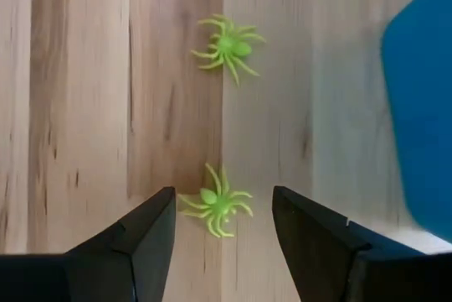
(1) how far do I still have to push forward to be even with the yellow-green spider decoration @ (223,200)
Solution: roughly 0.5 inches
